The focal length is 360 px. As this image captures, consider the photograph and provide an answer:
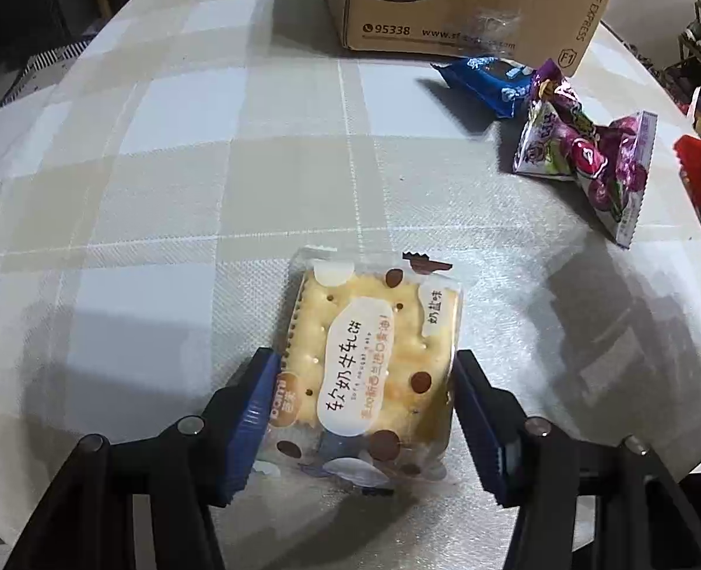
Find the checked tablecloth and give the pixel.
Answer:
(188, 200)

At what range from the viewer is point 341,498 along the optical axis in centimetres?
12.7

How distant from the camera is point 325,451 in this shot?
11.6 centimetres

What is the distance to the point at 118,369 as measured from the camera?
0.14m

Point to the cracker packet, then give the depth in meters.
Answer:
(368,363), 0.128 meters

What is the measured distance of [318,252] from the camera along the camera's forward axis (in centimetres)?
17.6

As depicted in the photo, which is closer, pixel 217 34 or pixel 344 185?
pixel 344 185

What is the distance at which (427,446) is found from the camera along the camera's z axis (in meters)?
0.12

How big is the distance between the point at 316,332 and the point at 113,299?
114 mm

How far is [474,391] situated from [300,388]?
6.0 cm

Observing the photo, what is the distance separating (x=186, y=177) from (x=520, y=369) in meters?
0.21

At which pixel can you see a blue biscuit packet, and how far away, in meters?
(483, 80), 0.215 meters

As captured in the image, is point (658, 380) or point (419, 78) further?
point (419, 78)

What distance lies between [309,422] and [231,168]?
0.15 m

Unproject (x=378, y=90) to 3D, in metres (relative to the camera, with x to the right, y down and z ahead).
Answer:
(0.020, -0.145, 0.240)

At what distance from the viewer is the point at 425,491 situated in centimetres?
13.0

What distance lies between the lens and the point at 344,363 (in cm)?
12.7

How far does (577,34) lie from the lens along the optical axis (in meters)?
0.22

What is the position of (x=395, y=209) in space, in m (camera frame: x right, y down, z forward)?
(0.025, -0.041, 0.193)

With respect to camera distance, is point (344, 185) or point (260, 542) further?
point (344, 185)
